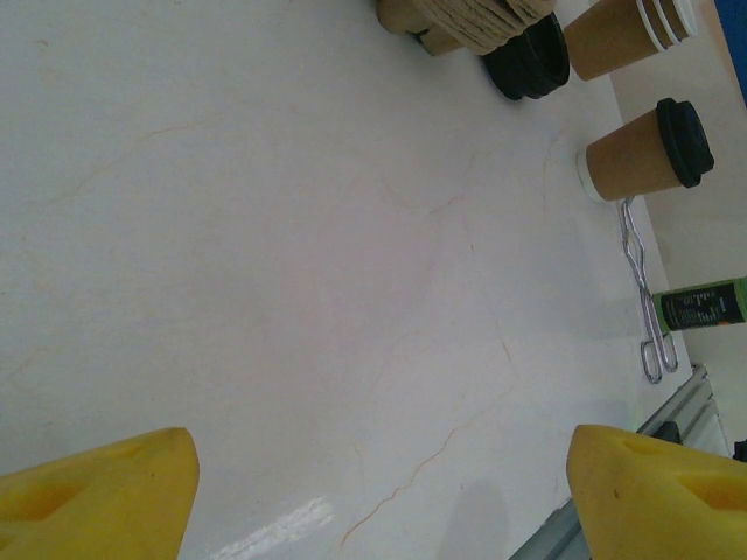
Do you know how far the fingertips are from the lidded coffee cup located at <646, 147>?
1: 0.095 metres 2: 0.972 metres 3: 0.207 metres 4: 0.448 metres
4
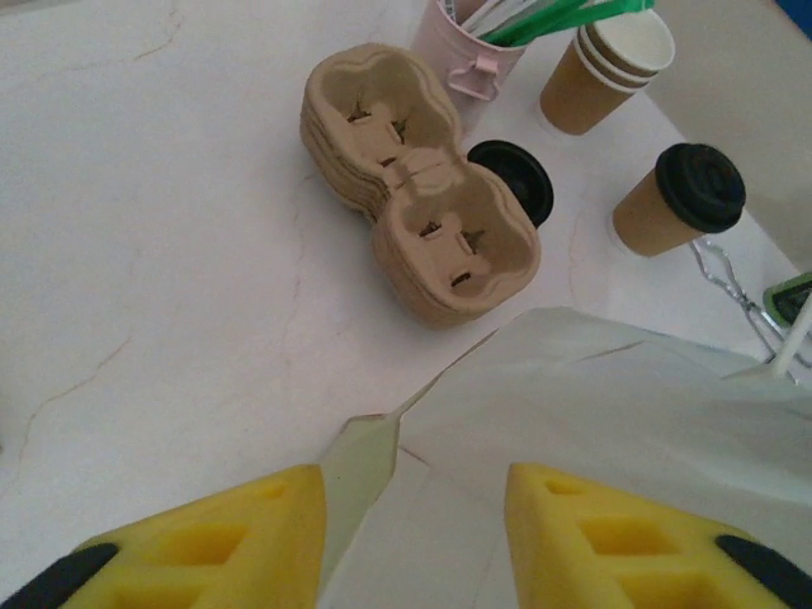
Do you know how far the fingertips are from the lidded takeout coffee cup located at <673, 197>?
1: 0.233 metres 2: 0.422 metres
2
